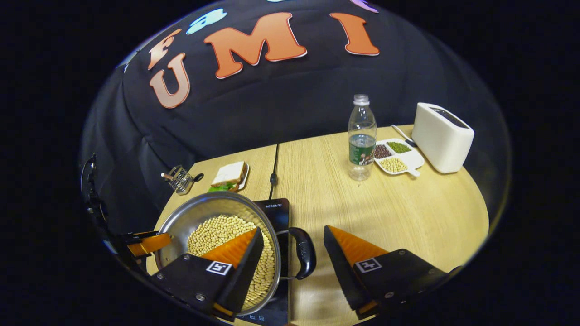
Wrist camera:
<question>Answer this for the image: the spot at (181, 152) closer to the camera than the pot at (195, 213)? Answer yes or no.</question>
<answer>No</answer>
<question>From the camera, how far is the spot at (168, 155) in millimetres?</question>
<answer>623 millimeters</answer>
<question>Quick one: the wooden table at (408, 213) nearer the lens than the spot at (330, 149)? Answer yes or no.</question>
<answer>Yes</answer>
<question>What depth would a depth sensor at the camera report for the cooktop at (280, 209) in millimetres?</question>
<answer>272 millimeters</answer>
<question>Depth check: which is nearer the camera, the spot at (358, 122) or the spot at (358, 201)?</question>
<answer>The spot at (358, 122)</answer>
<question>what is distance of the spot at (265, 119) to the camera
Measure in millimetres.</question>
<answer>565 millimeters</answer>
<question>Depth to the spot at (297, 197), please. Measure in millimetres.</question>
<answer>356 millimeters</answer>
